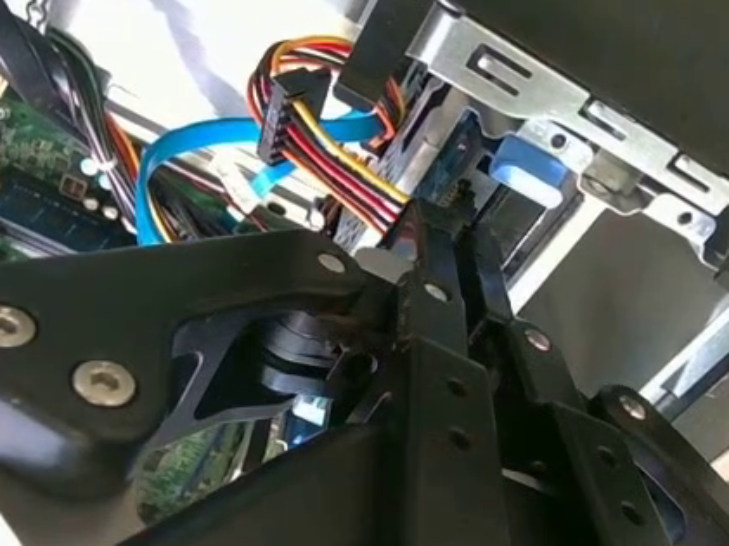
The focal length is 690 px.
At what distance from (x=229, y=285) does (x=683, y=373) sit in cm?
12.1

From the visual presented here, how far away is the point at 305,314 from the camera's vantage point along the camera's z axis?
0.356 ft

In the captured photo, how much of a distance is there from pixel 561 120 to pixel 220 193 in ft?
0.592

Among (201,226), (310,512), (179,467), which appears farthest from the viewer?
(179,467)

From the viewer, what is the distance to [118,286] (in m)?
0.088

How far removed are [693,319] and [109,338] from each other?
141mm

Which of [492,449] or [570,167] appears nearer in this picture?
[492,449]

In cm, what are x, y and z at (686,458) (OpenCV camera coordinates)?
(5.4, 3.1, 11.1)

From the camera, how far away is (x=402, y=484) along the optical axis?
0.075 metres

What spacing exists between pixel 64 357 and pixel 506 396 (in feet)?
0.236

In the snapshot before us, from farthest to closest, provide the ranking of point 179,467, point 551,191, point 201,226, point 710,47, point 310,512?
point 179,467, point 201,226, point 551,191, point 710,47, point 310,512

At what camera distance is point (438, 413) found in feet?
0.283

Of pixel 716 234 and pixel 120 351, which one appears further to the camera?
pixel 716 234

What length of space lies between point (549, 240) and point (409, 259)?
41 millimetres

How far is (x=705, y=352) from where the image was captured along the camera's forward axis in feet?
0.529

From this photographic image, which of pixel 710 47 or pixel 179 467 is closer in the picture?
pixel 710 47

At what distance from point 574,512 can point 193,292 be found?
5.8 cm

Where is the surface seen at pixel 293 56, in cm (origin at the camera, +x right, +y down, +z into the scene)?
(-1.6, -5.1, 16.3)

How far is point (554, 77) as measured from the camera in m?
0.128

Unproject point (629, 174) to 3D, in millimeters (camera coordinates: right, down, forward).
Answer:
(60, -22, 152)

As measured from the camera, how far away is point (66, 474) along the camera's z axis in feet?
0.229

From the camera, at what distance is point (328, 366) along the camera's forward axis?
0.376 feet

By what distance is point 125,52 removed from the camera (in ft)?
1.008
